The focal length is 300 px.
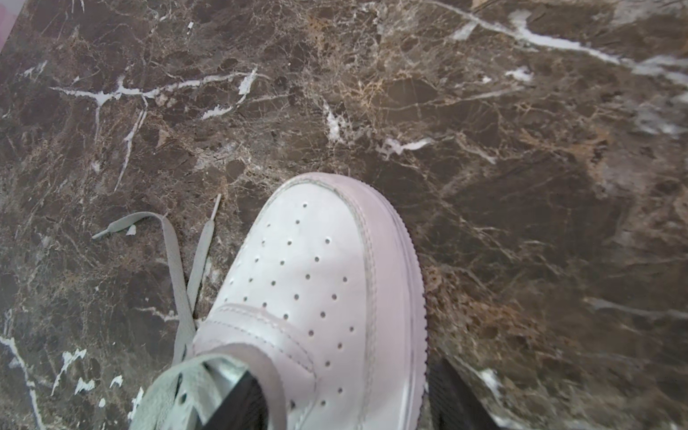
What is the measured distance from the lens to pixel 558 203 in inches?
5.53

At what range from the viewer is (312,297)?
112 millimetres

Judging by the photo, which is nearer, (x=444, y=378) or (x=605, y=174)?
(x=444, y=378)

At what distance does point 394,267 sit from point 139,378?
8.01 inches

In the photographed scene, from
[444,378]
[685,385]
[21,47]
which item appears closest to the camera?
[444,378]

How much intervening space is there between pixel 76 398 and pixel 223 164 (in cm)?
19.7

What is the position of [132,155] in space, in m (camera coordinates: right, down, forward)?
(-0.182, -0.048, 0.260)

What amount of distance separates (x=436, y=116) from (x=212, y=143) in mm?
165

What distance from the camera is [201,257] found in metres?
0.212

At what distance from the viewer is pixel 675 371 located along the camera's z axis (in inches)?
4.60

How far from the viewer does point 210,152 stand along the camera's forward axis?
0.227 m

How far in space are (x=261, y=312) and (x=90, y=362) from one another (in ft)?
0.699

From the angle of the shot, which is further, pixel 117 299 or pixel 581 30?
pixel 117 299

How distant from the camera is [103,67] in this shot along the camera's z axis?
30.1cm

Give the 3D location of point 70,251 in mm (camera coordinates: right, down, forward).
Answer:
(-238, 29, 266)

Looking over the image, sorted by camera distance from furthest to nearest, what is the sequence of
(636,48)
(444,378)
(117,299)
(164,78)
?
(164,78) → (117,299) → (636,48) → (444,378)

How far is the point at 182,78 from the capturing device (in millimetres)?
255

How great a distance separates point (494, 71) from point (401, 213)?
3.54 inches

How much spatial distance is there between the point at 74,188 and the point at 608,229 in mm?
397

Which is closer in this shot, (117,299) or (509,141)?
(509,141)

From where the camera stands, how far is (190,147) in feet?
0.775

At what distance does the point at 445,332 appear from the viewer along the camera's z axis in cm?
14.9

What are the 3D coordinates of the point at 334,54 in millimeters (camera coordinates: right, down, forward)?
(-6, -104, 203)
